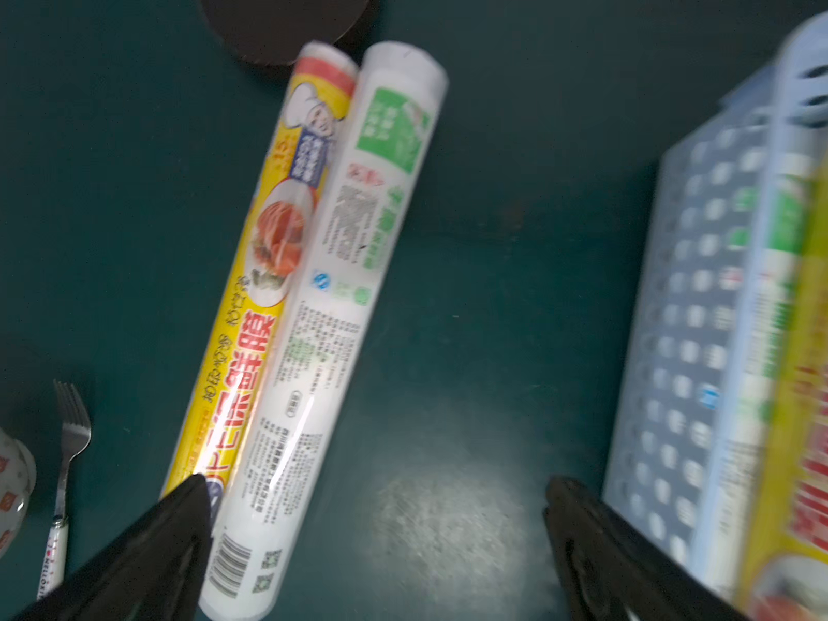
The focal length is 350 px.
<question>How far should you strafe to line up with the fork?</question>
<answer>Left 225 millimeters.</answer>
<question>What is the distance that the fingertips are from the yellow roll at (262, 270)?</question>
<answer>131 millimeters.</answer>
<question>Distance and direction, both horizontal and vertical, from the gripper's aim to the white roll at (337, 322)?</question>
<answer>Left 23 millimeters and up 1 millimeter.</answer>
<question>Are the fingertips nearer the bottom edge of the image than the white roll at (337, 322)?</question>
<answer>Yes.</answer>
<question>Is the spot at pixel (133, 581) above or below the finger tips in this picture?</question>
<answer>In the picture, the spot at pixel (133, 581) is below the finger tips.</answer>
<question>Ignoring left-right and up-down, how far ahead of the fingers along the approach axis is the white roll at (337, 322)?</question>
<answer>90 millimeters.</answer>
